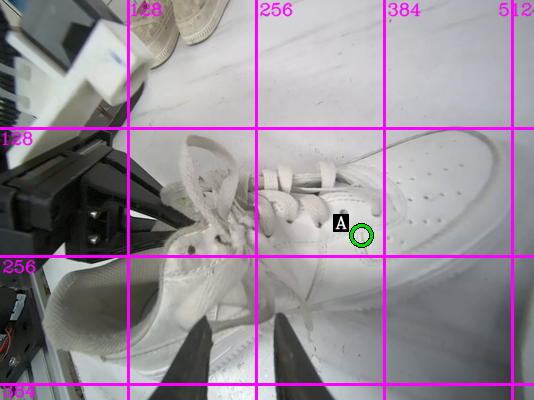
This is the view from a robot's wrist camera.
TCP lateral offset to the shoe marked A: 6 cm to the right
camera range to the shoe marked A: 12 cm
